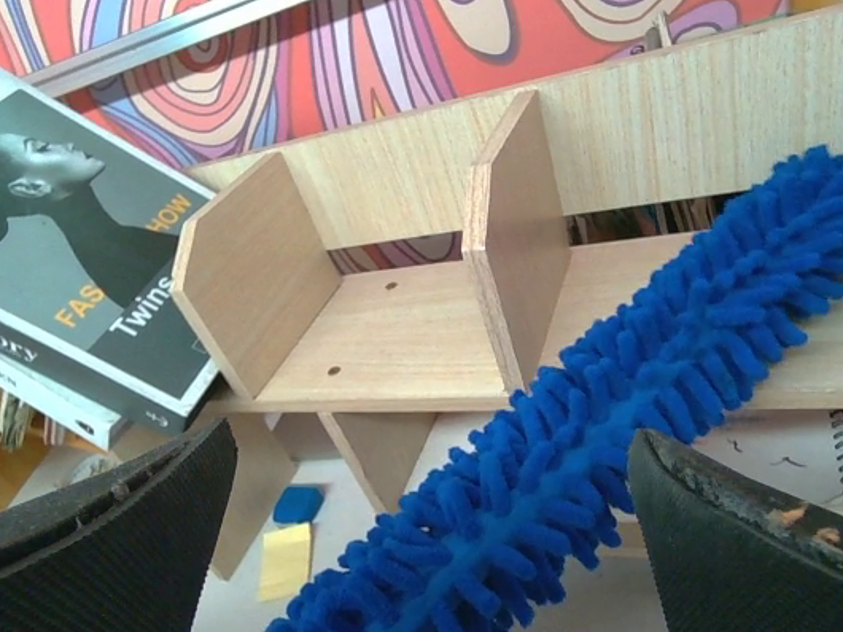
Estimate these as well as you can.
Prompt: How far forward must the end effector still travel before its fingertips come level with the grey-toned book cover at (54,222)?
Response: 9.5 in.

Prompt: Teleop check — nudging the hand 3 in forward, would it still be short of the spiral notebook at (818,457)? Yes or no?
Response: Yes.

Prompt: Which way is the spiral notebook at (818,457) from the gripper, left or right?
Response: Right.

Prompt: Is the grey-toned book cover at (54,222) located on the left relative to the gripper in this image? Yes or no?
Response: Yes.

